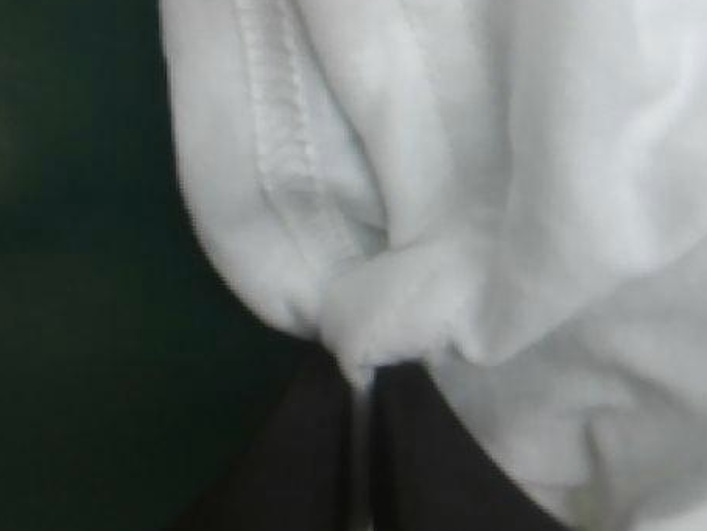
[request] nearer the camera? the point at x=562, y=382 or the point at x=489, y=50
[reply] The point at x=489, y=50.
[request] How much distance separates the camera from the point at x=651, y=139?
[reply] Roughly 9.6 cm.
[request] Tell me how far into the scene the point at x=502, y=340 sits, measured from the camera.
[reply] Roughly 10.5 cm.
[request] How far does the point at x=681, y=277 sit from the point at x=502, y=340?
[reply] Roughly 2.7 cm.
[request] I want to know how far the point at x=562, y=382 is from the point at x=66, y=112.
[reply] Roughly 7.8 cm.
